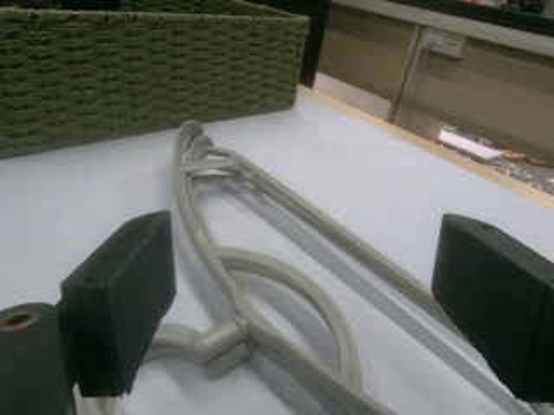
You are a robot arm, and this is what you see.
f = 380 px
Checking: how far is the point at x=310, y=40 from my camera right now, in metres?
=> About 1.21 metres.
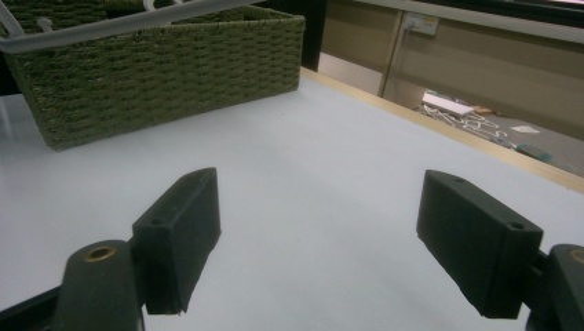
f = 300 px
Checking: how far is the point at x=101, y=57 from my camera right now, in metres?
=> About 0.32 metres.
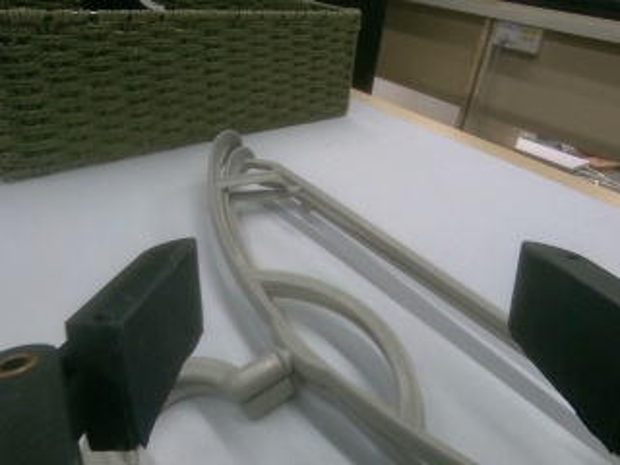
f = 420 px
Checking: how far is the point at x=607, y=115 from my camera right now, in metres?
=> About 1.33 metres.
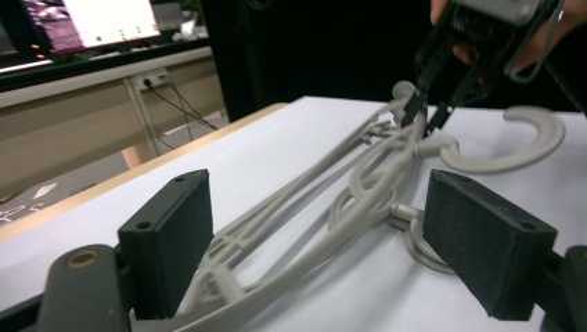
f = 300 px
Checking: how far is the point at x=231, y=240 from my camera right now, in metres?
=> About 0.27 metres.
